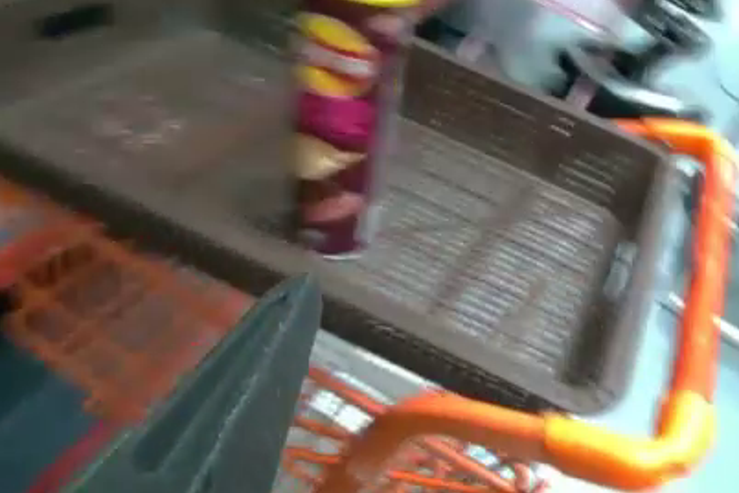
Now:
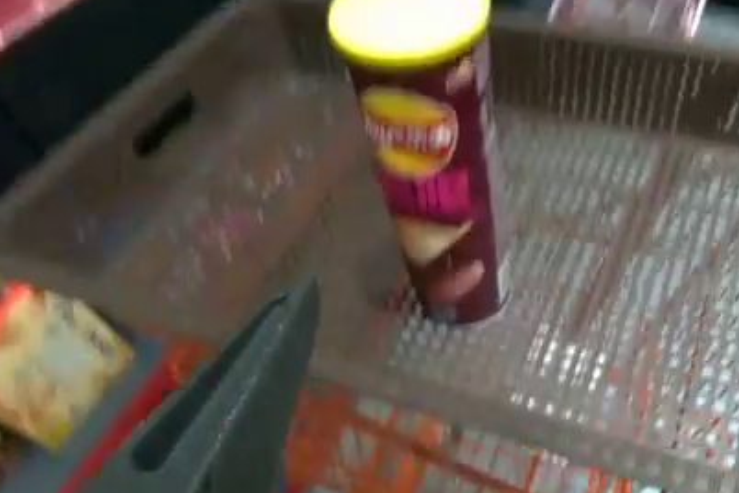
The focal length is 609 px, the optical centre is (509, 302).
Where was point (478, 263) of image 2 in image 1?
[359, 196]
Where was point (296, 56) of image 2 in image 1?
[221, 13]
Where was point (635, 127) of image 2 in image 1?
[498, 161]
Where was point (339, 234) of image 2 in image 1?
[227, 160]
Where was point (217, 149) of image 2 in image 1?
[121, 61]
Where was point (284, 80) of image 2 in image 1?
[202, 29]
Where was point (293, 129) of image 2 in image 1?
[201, 70]
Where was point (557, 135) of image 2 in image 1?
[438, 143]
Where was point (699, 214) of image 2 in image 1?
[536, 227]
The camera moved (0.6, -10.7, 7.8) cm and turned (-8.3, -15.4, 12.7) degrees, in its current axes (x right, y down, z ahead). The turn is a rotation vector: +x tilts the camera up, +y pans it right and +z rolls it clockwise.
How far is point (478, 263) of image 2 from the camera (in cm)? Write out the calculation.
Match in image 1: (359, 196)
Lens distortion: small
Corrected for the turn = (359, 196) rotated by (8.3, 15.4, -12.7) degrees = (493, 126)
Parallax in y = 126 - 263 = -137 px
Pixels from centre = 126 - 302 = -176 px
Depth = (focal length × move down - pixels from centre × move ahead) / parallax = (609 × (-10.7) - (-176) × 7.8) / (-137) = (-6516.3 - (-1372.8)) / (-137) = -5143.5 / (-137) = 37.5 cm
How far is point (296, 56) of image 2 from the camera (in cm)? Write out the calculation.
Match in image 1: (221, 13)
Lens distortion: small
Corrected for the turn = (221, 13) rotated by (8.3, 15.4, -12.7) degrees = (326, -14)
Parallax in y = -14 - 56 = -70 px
Pixels from centre = -14 - 302 = -316 px
Depth = (focal length × move down - pixels from centre × move ahead) / parallax = (609 × (-10.7) - (-316) × 7.8) / (-70) = (-6516.3 - (-2464.8)) / (-70) = -4051.5 / (-70) = 57.9 cm
